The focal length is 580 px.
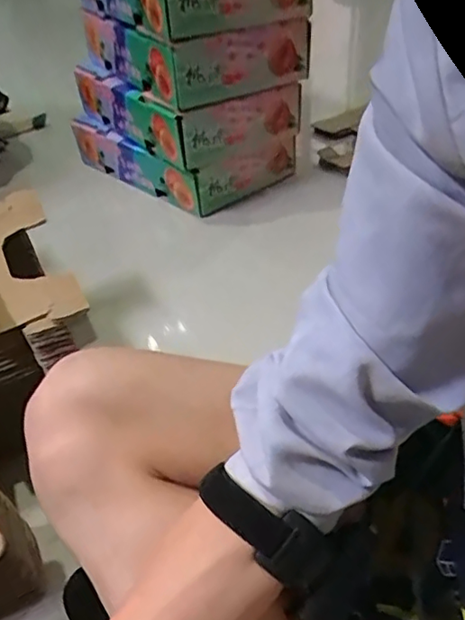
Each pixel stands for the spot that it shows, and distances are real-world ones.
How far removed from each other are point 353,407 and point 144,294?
2.136 feet

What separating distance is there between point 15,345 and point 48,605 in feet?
0.782

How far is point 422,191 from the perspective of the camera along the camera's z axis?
0.863ft

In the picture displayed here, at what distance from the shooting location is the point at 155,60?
98.0 centimetres

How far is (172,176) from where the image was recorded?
42.36 inches

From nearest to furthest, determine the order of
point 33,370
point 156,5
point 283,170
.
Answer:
point 33,370, point 156,5, point 283,170

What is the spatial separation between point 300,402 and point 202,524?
0.094 m

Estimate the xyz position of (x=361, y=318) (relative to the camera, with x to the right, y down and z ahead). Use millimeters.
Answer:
(64, 5, 288)

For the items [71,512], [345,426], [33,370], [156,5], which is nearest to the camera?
[345,426]

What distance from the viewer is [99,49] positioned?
1.210 metres

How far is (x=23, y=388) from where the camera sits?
1.920ft

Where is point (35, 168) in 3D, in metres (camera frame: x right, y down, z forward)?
(-0.470, -0.332, 1.444)

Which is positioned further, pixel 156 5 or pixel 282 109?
pixel 282 109

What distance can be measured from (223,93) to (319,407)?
2.540ft

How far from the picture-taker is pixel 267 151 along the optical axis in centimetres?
109.5

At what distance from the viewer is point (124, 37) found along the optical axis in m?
1.070

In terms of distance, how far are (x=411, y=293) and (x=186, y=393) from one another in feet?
0.553

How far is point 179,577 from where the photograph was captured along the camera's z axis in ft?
0.994

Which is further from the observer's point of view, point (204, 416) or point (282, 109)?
point (282, 109)

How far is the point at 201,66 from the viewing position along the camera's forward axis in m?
0.923

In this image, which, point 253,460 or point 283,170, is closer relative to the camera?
point 253,460

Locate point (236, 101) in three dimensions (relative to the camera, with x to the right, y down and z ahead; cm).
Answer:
(0.7, -33.4, 97.9)

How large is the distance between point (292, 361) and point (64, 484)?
170 mm
